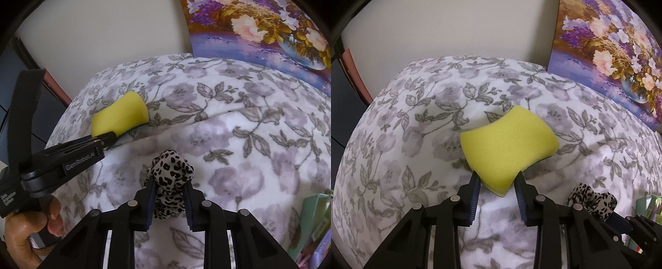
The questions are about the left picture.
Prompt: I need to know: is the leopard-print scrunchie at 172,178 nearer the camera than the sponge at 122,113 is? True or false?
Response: true

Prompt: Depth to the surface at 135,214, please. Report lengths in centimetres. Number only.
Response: 7.2

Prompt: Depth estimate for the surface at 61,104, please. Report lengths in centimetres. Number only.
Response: 93.1

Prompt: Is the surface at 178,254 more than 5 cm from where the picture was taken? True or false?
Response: true

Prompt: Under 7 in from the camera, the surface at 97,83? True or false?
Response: false

